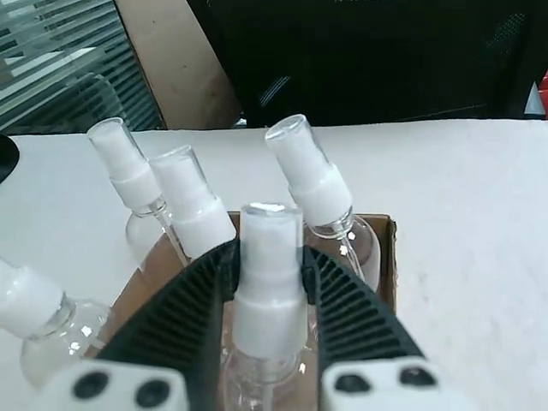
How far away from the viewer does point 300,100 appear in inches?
21.57

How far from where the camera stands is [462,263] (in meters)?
0.288

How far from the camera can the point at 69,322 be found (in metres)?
0.155

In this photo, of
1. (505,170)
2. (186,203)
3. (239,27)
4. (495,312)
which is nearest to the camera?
(186,203)

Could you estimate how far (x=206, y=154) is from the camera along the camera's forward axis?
18.93 inches

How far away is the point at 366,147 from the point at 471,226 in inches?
6.08

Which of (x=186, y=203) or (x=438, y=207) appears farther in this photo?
(x=438, y=207)

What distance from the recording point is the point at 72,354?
155 millimetres

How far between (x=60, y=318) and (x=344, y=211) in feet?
0.397

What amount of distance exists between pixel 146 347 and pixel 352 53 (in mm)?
472

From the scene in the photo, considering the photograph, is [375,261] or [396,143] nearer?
[375,261]

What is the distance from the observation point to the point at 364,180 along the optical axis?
0.389 metres

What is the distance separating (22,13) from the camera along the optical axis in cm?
86.7

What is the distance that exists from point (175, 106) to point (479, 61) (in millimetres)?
899

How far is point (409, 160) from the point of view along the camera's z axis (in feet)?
1.314

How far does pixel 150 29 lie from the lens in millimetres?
1027

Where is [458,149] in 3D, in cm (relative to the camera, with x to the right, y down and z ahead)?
(18.5, -5.9, 40.2)

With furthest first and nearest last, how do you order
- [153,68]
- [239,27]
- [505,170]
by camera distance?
[153,68], [239,27], [505,170]

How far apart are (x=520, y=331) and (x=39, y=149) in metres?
0.624

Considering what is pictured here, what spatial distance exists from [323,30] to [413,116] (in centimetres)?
17.3

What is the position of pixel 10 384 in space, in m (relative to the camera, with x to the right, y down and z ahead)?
(-0.193, 0.128, 0.273)

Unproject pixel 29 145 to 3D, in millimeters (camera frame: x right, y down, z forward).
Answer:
(-382, -92, 589)

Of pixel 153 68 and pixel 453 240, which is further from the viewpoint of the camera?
pixel 153 68
